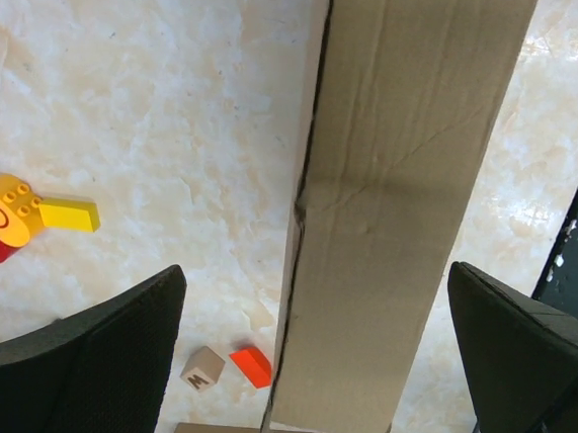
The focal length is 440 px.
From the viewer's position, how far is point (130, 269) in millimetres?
448

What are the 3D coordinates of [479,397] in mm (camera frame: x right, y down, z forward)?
(53, 50, 117)

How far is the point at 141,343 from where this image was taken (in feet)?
0.369

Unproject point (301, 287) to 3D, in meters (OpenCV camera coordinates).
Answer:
(0.005, 0.029, 0.176)

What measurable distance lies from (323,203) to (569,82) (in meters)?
0.233

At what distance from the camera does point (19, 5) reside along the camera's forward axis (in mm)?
338

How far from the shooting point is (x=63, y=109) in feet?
1.226

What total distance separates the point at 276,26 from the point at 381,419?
10.06 inches

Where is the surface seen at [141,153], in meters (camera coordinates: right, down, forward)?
(-0.124, -0.054, 0.379)

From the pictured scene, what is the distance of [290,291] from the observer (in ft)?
0.587

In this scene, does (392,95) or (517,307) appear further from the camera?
(392,95)

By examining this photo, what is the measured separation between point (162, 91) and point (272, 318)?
235mm

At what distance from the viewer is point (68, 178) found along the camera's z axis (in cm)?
40.8

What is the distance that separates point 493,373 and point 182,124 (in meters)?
0.308

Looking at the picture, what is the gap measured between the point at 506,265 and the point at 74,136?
0.384m

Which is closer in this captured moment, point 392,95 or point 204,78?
point 392,95

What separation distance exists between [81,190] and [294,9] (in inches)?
9.94

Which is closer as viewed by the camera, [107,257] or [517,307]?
[517,307]

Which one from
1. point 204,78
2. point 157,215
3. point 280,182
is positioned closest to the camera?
point 204,78

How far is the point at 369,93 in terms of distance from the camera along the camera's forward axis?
13.3 centimetres

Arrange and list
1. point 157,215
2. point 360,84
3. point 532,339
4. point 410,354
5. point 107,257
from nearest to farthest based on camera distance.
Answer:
point 532,339 < point 360,84 < point 410,354 < point 157,215 < point 107,257

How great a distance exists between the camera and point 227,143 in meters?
0.357

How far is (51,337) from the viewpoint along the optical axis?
9.0cm
